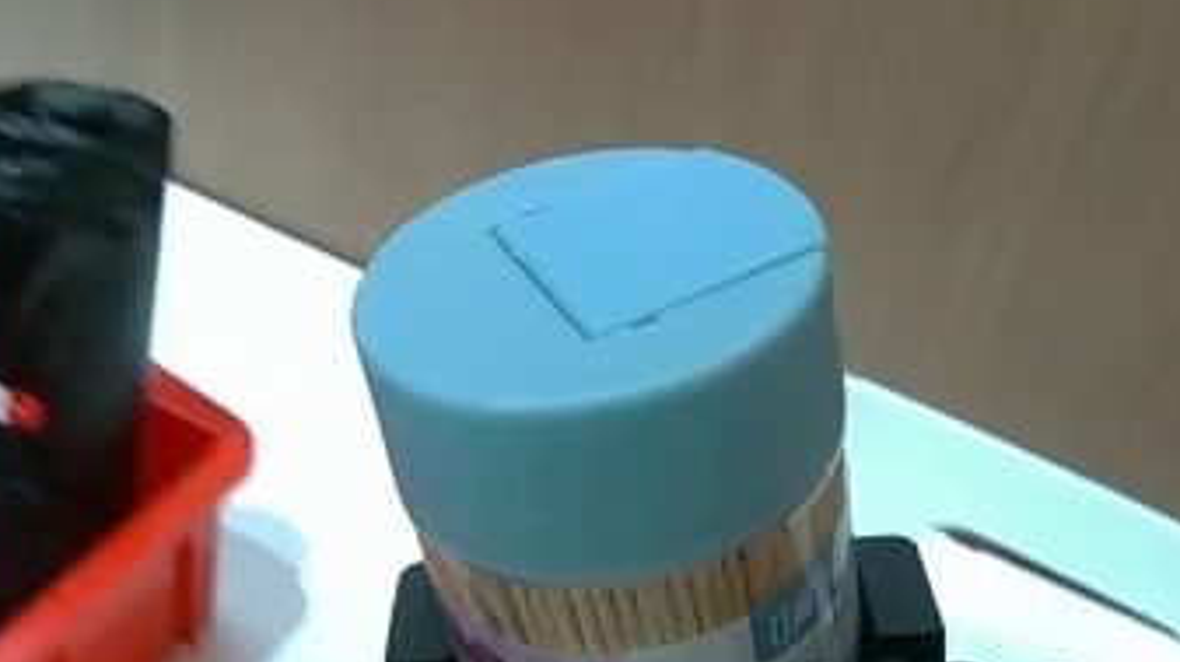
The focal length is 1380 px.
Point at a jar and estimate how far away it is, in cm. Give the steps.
Location: (593, 334)
Edge pixels: (419, 532), (846, 506)
Size in pixels = sqrt((846 - 419)^2 + (532 - 506)^2) = 428 px
Real size: about 4.0 cm
Depth = focal length * real size / size in pixels = 1380 * 4.0 / 428 = 12.9 cm
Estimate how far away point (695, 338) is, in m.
0.118
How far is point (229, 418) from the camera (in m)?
0.387
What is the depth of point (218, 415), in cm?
38.8
